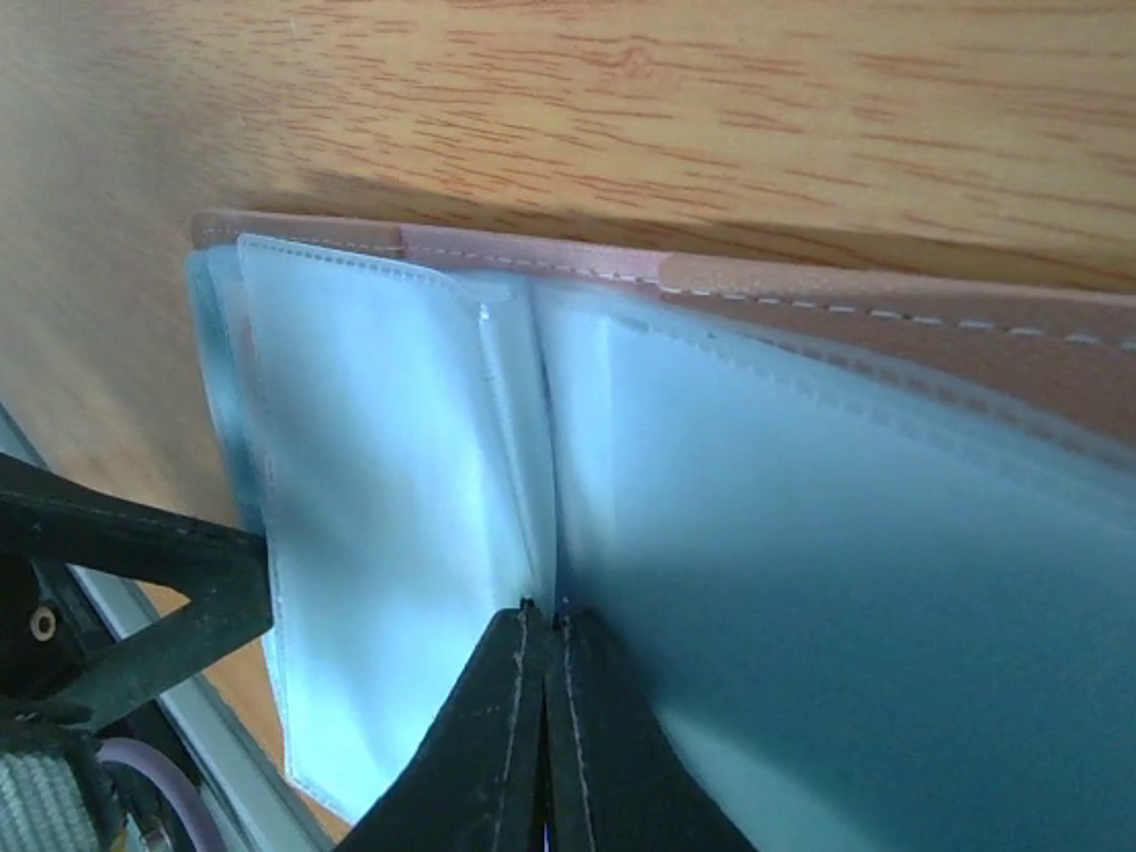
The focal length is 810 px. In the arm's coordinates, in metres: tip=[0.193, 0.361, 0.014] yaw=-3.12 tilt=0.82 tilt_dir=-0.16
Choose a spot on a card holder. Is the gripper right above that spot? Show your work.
Card holder: pixel (383, 496)
Going straight down, the gripper lands at: (571, 636)
Gap right in the image ≈ -0.025 m
Gap up in the image ≈ 0.014 m
Image right, in the arm's axes = (cos(yaw), sin(yaw)) = (cos(-3.12), sin(-3.12)) = (-1.000, -0.022)
Image up, in the arm's axes = (-sin(yaw), cos(yaw)) = (0.022, -1.000)
Move = gap right * image right + gap up * image up = -0.025 * (-1.000, -0.022) + 0.014 * (0.022, -1.000) = (0.025, -0.013) m
New position = tip + move = (0.193, 0.361) + (0.025, -0.013) = (0.218, 0.348) m
Length of the move = sqrt(0.025^2 + (-0.013)^2) = 0.028 m
Lined up (within 0.02 m)? 0.028 >= 0.02, so no
